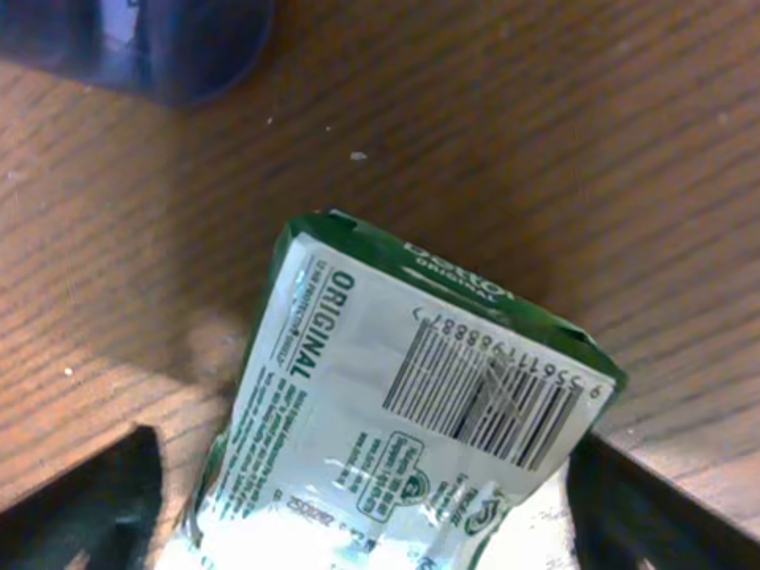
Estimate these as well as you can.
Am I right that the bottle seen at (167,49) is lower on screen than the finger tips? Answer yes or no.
No.

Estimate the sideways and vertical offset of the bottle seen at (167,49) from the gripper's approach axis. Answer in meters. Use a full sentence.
To center the bottle seen at (167,49) on the tool axis, the gripper moves 0.037m to the left and 0.071m up.

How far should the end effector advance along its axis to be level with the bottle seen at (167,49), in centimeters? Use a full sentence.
The fingertips would come level with the bottle seen at (167,49) after a forward move of 3.2cm.

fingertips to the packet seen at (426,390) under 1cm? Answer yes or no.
No.

